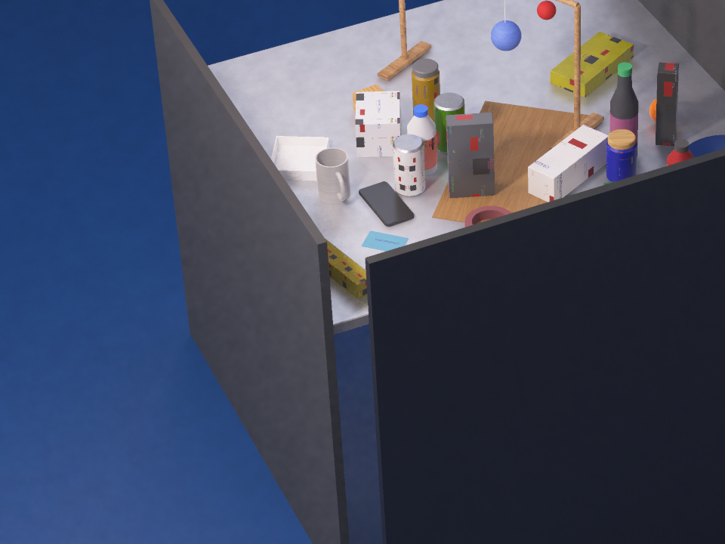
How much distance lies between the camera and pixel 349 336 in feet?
20.802

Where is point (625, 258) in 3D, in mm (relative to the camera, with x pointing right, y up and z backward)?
(511, 26, -5017)

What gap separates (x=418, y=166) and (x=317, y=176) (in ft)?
0.707

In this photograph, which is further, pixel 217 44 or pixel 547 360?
pixel 217 44

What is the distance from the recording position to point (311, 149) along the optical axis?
5.640m

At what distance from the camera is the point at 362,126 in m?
5.562

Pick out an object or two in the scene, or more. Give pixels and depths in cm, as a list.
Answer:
- tray (297, 156): 562.3 cm
- bottle (427, 134): 548.5 cm

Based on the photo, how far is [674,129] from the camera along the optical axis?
5.562m

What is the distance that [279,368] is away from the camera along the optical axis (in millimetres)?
5615

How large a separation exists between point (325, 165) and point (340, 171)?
72 mm

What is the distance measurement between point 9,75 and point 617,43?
2.140m

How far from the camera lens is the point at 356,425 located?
239.80 inches

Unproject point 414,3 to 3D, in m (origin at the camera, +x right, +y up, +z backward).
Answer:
(0.152, 0.776, -7.475)

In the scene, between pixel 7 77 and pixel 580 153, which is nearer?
pixel 580 153

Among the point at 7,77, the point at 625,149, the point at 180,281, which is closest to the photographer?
the point at 625,149

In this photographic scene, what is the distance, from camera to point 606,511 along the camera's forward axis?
542.9 centimetres

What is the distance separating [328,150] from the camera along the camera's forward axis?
548.4 centimetres

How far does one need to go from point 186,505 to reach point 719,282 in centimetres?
143.6
